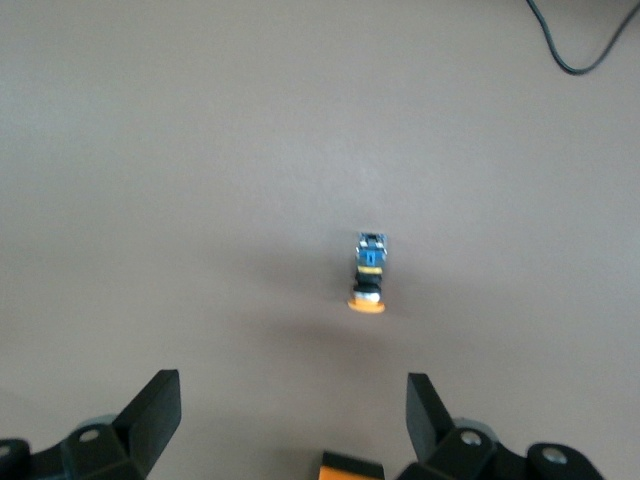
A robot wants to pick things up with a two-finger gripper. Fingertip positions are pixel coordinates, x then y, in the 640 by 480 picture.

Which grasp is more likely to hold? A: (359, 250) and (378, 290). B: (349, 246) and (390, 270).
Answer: B

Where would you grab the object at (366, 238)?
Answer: [[346, 267], [391, 272]]

